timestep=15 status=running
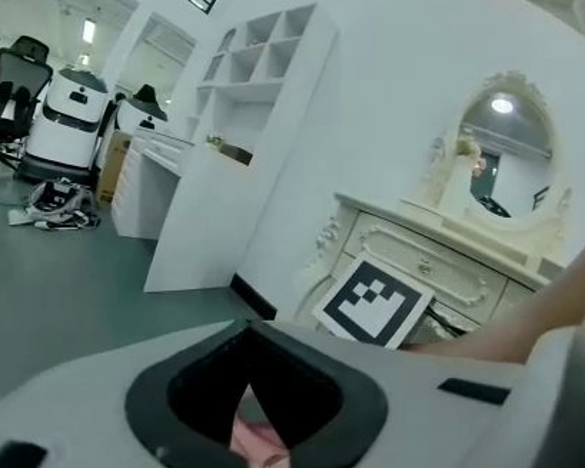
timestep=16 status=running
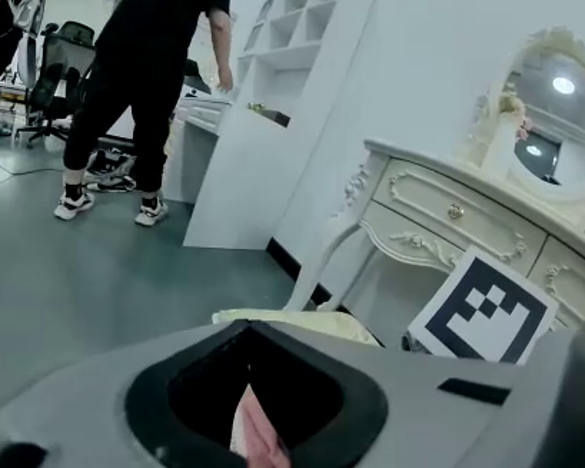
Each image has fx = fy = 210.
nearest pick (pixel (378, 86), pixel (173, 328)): pixel (173, 328)
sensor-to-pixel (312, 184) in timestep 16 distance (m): 1.231
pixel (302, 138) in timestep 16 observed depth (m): 1.132
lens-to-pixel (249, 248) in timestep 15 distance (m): 1.310
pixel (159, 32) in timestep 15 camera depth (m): 1.967
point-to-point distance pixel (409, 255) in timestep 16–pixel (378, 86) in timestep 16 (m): 0.950
